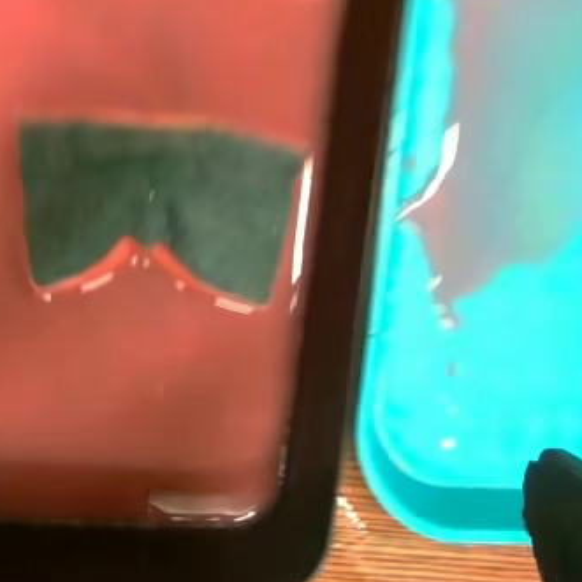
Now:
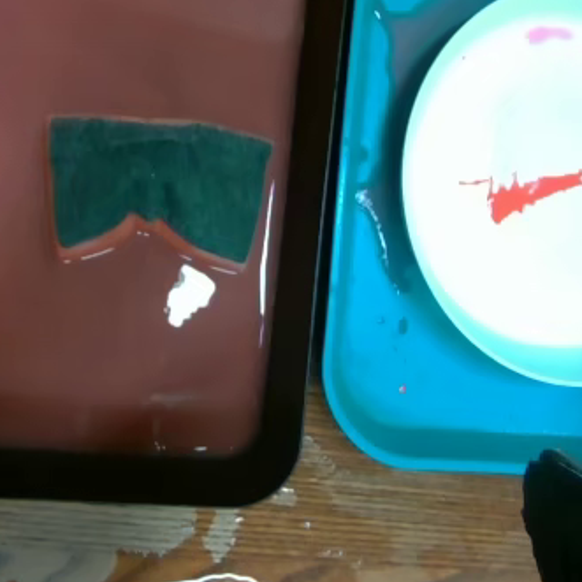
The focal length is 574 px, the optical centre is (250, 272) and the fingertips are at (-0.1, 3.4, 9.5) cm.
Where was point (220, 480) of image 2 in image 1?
[229, 562]
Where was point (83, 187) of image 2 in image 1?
[63, 210]
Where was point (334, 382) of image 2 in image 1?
[369, 434]
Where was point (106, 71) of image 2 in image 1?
[93, 53]
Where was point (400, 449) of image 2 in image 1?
[443, 516]
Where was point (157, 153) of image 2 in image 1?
[157, 168]
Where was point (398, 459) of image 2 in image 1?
[442, 531]
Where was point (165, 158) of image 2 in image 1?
[167, 173]
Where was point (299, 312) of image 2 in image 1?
[336, 354]
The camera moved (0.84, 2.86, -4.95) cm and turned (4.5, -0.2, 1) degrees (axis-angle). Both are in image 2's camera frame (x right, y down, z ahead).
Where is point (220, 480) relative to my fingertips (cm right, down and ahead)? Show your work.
Same point in image 1: (229, 562)
Lens distortion: small
Without the rotation = (229, 562) rotated by (-4.5, 0.2, -1) degrees = (236, 621)
Shift in y = 621 − 480 = 141 px
Pixels from centre = 621 − 272 = 349 px
Depth = (focal length × move down − pixels from centre × move ahead) ÷ shift = (574 × 2.86 − 349 × (-4.95)) ÷ 141 = (1641.64 − (-1727.55)) ÷ 141 = 3369.19 ÷ 141 = 23.9 cm
Right of the camera = (x − centre x) × depth ÷ focal length = (220 − 250) × 23.9 ÷ 574 = -1.2 cm
Down from the camera = (y − centre y) × depth ÷ focal length = (480 − 272) × 23.9 ÷ 574 = 8.7 cm
Offset = (right, down, depth) − fingertips = (-1.2, 8.7, 23.9) − (-0.1, 3.4, 9.5) = (-1.1, 5.3, 14.4) cm
Between the fingers? no
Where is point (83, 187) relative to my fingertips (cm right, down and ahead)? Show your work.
Same point in image 1: (63, 210)
Lens distortion: small
Without the rotation = (63, 210) rotated by (-4.5, 0.2, -1) degrees = (66, 259)
Shift in y = 259 − 187 = 72 px
Pixels from centre = 259 − 272 = -13 px
Depth = (focal length × move down − pixels from centre × move ahead) ÷ shift = (574 × 2.86 − (-13) × (-4.95)) ÷ 72 = (1641.64 − 64.35) ÷ 72 = 1577.29 ÷ 72 = 21.9 cm
Right of the camera = (x − centre x) × depth ÷ focal length = (83 − 250) × 21.9 ÷ 574 = -6.4 cm
Down from the camera = (y − centre y) × depth ÷ focal length = (187 − 272) × 21.9 ÷ 574 = -3.2 cm
Offset = (right, down, depth) − fingertips = (-6.4, -3.2, 21.9) − (-0.1, 3.4, 9.5) = (-6.3, -6.6, 12.4) cm
Between the fingers? no
